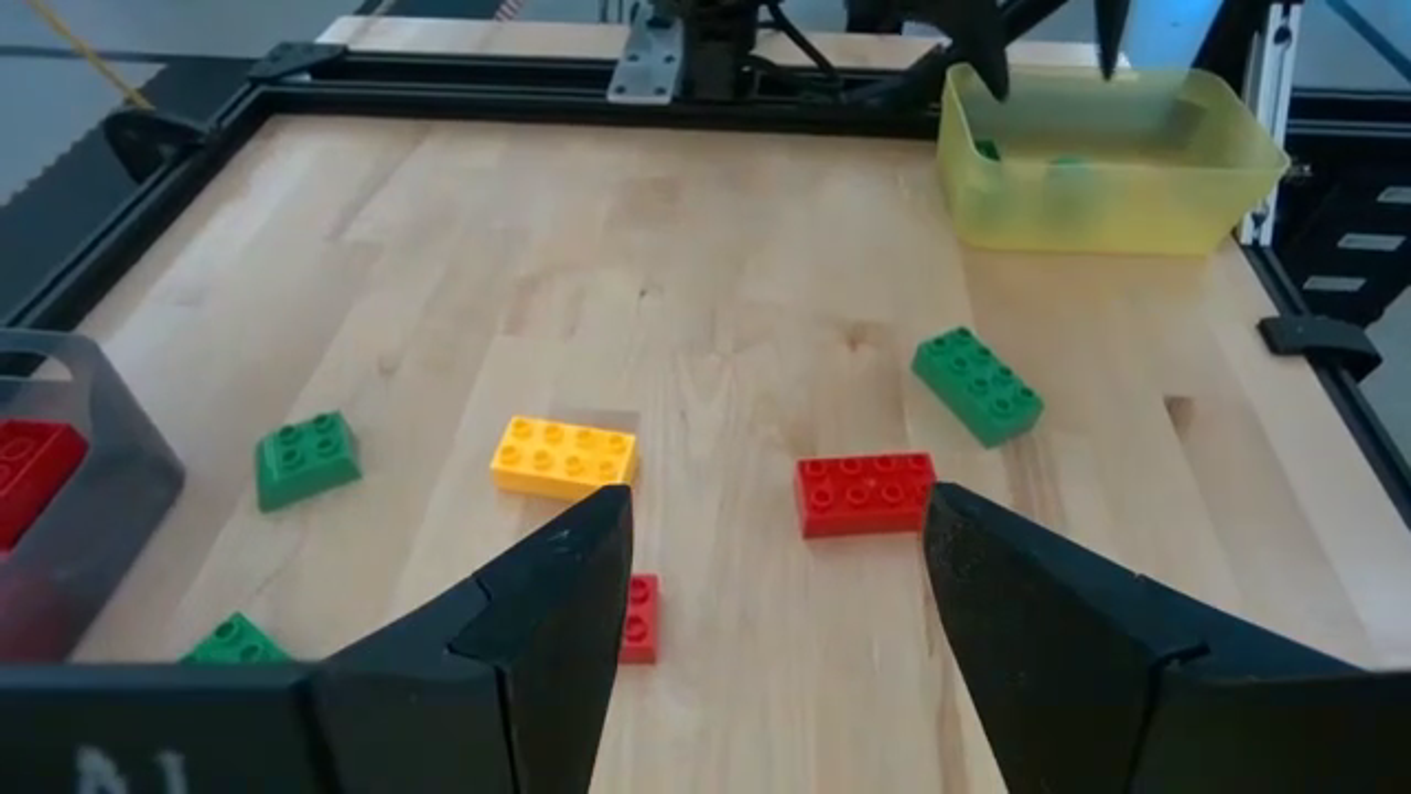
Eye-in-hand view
[request] Ranking the objects by how close they appear to the image's bottom edge, closest first, does the small yellow block at pixel (x=561, y=459) rank above the small green studded brick at pixel (x=237, y=642)?
[reply] no
[request] Which direction of camera yaw, left or right, would take the grey bin at pixel (x=76, y=552) farther from the middle of the image?
[reply] right
[request] In a copy of this image mirrored left-to-right, is the small yellow block at pixel (x=561, y=459) to the left or right of the small green studded brick at pixel (x=237, y=642)?
[reply] left
[request] For a narrow frame that holds only half the photo, right or left, which half should go in so the grey bin at pixel (x=76, y=552) is excluded?
[reply] right
[request] Suppose the small yellow block at pixel (x=561, y=459) gets packed so it sits right over the small green studded brick at pixel (x=237, y=642). In the photo, does the small yellow block at pixel (x=561, y=459) move left or right?
[reply] left
